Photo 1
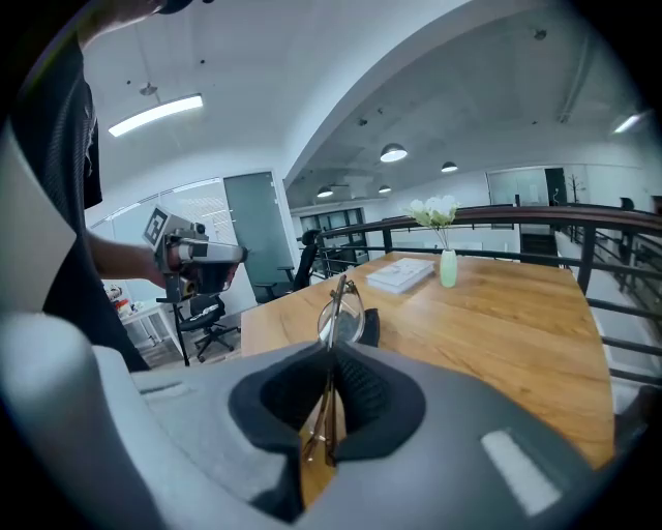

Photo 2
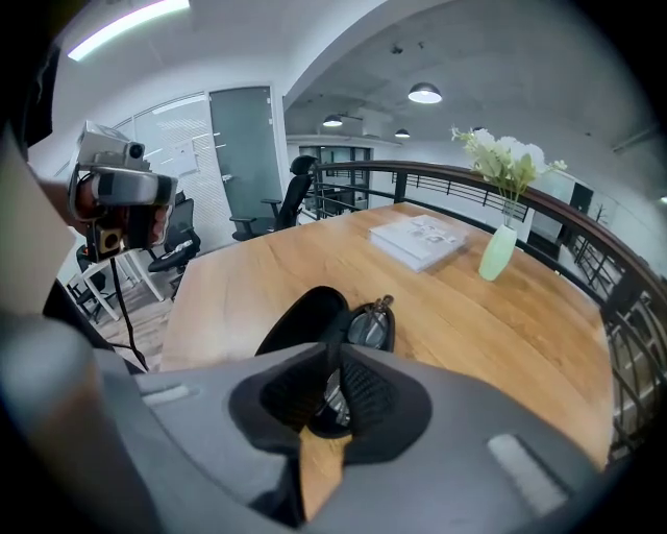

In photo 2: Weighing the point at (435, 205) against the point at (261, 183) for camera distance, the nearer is the point at (435, 205).
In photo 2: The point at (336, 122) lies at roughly 3.62 meters from the camera.
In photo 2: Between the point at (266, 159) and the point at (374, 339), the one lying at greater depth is the point at (266, 159).
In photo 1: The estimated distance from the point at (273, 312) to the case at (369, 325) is 0.41 meters.
